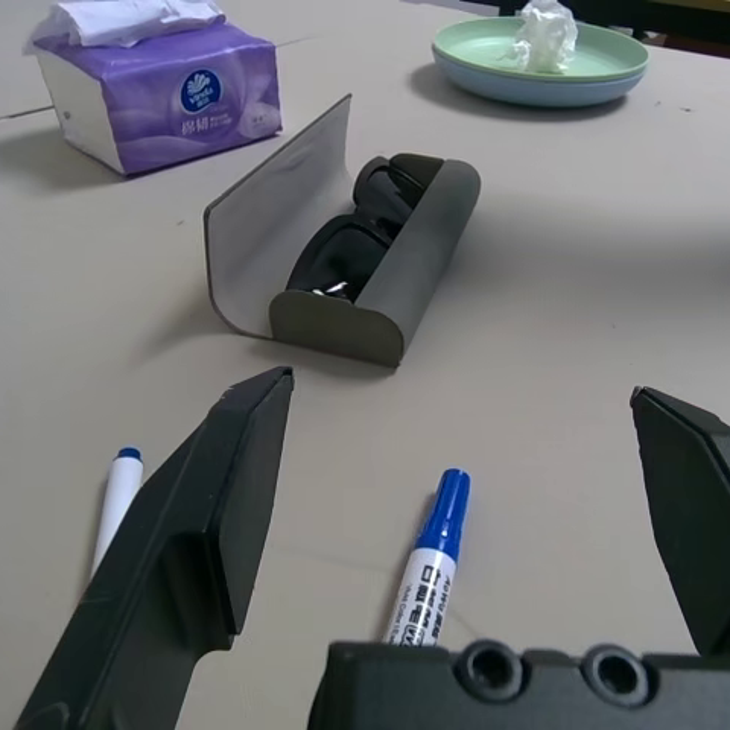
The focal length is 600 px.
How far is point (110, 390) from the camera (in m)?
0.24
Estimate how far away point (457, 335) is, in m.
0.27
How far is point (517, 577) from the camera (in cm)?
18.6
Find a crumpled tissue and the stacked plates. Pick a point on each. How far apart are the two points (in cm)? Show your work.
Crumpled tissue: pixel (546, 31), depth ≈ 52.4 cm
Stacked plates: pixel (533, 90), depth ≈ 47.9 cm
Gap across the image ≈ 7.8 cm
Depth gap = 52.4 − 47.9 = 4.5 cm
Total distance = √(gap across the image² + depth gap²) = √(7.8² + 4.5²) = 9.0 cm
